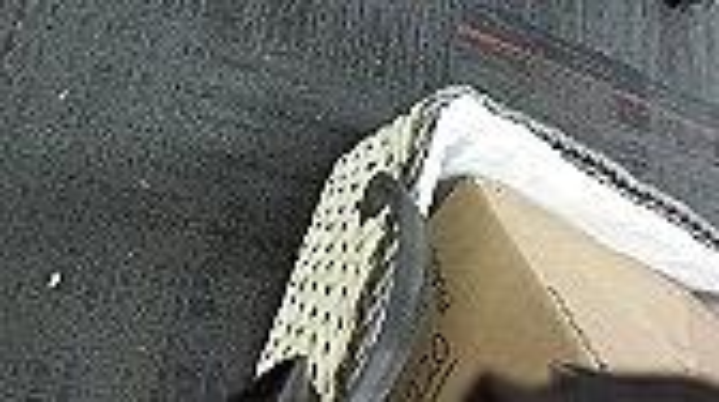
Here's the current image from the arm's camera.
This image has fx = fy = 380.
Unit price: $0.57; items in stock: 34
How far off is the cream woven basket at 335,245 from whoever took this picture? Approximately 274 millimetres
Check the photo: how much farther is the dark carpet floor at 139,194 than the dark handle at 412,284? Approximately 167 millimetres
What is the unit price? The unit price is $0.57.
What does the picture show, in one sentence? It shows a close view of a lined woven basket holding a cardboard box on a dark floor.
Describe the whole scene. A cream woven basket with a white lining and a dark curved handle stands on a dark grey floor. A brown cardboard box with dark handwritten-looking marks is inside it. Dark, blurry shapes show along the bottom edge, and a thin red line crosses the floor at the upper right.
distance camera the spot at pixel 661,186 Approximately 567 millimetres
which one closer to camera, the spot at pixel 438,19 or the brown cardboard box at 515,301? The brown cardboard box at 515,301
